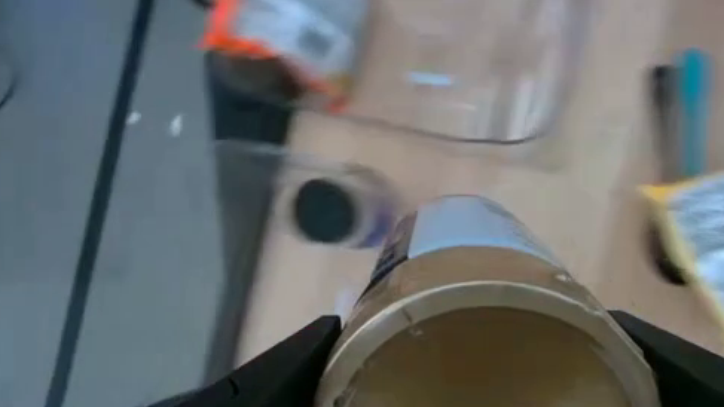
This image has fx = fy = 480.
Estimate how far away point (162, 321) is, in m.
1.438
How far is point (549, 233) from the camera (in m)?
0.391
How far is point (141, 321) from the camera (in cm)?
146.1
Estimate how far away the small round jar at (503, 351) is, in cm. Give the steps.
True size ≈ 4.8 cm
Opposite edges: (332, 351), (640, 351)
Size in pixels = 640 - 332 = 308 px
Distance from the camera = focal length × true size / size in pixels = 480 × 4.8 / 308 = 7.5 cm
